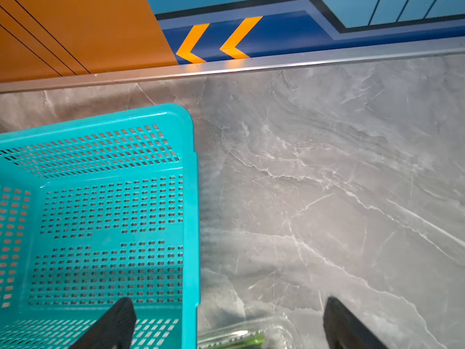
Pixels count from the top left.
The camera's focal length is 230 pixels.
Distance from the fingertips to the teal basket at 63,228: thirty-eight centimetres.
